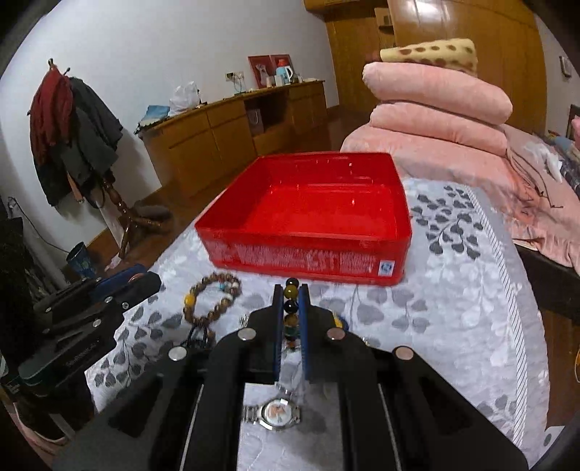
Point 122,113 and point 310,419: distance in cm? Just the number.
203.7
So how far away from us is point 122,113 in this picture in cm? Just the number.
116.9
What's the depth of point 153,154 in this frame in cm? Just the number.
144.8
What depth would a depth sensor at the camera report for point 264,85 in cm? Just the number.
215.2
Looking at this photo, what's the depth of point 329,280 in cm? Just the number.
24.1
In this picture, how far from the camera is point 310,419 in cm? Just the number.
13.6
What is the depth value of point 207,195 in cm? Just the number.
161.6
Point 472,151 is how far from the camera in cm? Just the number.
58.5
